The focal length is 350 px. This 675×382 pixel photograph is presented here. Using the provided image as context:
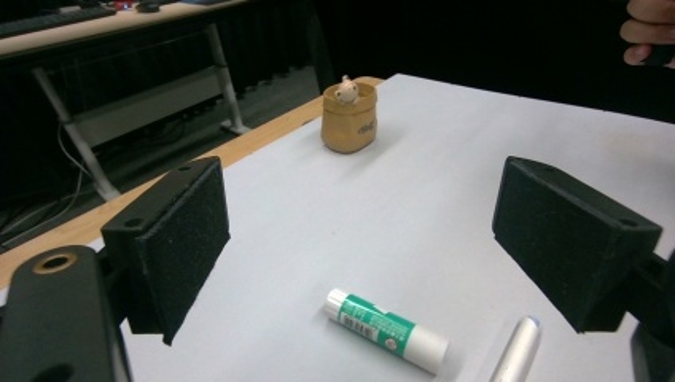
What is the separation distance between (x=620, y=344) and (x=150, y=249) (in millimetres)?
322

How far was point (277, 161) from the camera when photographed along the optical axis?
0.49m

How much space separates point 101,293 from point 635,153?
57.4 centimetres

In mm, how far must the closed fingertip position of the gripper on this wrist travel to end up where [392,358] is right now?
194

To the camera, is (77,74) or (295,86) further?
(295,86)

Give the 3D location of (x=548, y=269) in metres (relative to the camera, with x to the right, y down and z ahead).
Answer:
(0.051, 0.019, 0.084)

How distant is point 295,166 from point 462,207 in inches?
8.88

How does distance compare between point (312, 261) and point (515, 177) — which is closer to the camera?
point (515, 177)

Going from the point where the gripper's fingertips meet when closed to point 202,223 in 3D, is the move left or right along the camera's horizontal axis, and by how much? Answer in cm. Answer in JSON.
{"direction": "left", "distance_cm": 4.4}

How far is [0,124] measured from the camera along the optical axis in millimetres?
1296

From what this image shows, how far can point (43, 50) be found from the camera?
0.85 metres

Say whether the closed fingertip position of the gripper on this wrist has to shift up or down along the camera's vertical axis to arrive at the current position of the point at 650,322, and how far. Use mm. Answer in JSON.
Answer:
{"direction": "down", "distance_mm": 22}

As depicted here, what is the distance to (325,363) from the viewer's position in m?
0.26

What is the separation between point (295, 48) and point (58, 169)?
1741 mm

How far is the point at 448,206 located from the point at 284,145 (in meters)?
0.26

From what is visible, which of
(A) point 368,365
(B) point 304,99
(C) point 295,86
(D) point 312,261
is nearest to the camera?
(A) point 368,365

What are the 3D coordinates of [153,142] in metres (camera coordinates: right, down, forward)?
(-1.075, -0.286, 2.011)

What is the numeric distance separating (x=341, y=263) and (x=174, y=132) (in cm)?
205.8

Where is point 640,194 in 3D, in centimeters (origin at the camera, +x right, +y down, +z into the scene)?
(33.5, 0.4, 37.8)

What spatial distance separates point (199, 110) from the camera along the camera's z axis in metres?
2.23

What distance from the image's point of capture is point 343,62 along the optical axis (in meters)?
1.50

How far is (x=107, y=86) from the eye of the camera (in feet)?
5.75

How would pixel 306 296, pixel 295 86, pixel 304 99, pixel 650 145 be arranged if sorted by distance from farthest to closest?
pixel 295 86 > pixel 304 99 > pixel 650 145 > pixel 306 296

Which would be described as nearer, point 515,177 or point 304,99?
point 515,177

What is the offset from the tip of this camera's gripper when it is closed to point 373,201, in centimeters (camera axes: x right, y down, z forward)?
(3.2, 1.0, 29.5)

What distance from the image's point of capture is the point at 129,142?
198.5 cm

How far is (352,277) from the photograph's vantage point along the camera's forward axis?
1.052ft
